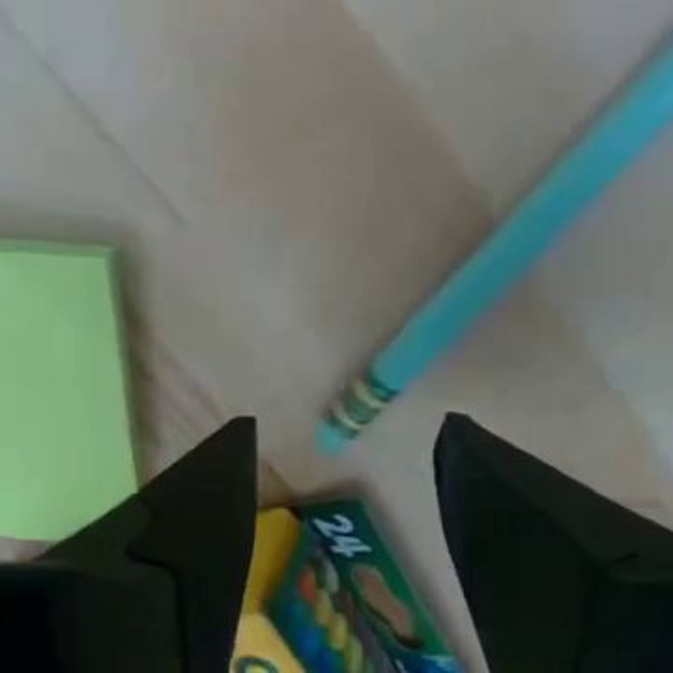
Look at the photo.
is it lined up with the yellow-green crayon box at <329, 589> within 3 cm or not
(yes/no)
Answer:
no
Is the gripper more to the left than the pale blue-green pen at <546, 223> is? (yes/no)
Answer:
yes
How far to go forward till I'm level with the yellow-green crayon box at <329, 589>? Measure in centimeters.
Answer:
about 0.9 cm
